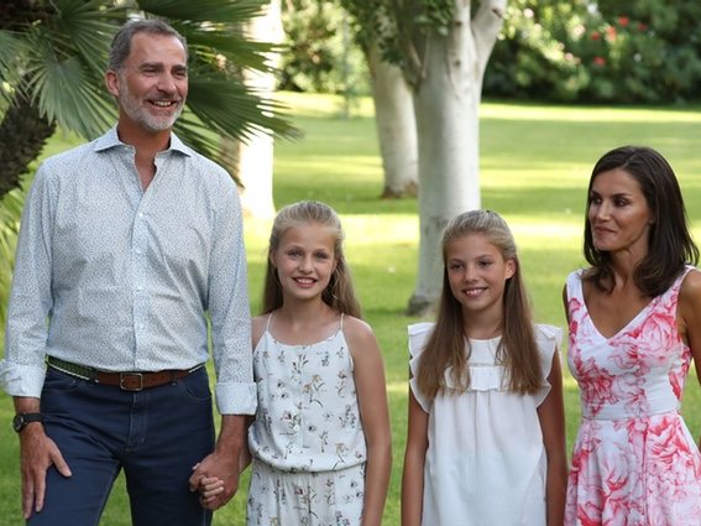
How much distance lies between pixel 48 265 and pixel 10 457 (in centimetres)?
411

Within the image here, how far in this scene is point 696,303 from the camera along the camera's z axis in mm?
4051

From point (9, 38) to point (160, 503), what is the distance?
2.56 m

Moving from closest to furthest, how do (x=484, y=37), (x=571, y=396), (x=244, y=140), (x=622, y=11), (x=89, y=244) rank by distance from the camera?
(x=89, y=244) < (x=244, y=140) < (x=571, y=396) < (x=484, y=37) < (x=622, y=11)

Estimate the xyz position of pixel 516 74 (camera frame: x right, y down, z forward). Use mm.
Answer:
(4593, -5210, 45306)

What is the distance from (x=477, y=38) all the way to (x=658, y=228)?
7342mm

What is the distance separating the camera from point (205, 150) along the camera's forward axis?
6462 millimetres

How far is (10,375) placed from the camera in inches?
159

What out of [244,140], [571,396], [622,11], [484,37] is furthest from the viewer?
[622,11]

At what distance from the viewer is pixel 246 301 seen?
14.0 feet

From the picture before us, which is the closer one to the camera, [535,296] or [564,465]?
[564,465]

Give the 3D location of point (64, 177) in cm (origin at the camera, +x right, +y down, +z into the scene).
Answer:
(-71, -21, 409)

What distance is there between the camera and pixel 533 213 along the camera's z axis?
18608 millimetres

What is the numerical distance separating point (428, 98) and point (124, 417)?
7.43 m

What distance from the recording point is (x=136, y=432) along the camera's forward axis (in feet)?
13.3

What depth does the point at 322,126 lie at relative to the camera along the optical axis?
3641 centimetres

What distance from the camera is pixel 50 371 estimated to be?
13.6 feet

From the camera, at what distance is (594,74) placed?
45.2m

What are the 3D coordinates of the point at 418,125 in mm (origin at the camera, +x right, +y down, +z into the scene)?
(475, -958, 11418)

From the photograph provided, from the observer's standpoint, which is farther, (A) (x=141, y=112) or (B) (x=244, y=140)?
(B) (x=244, y=140)

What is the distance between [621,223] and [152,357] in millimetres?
1218

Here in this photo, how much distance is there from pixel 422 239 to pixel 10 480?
4641 millimetres

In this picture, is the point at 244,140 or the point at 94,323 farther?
the point at 244,140
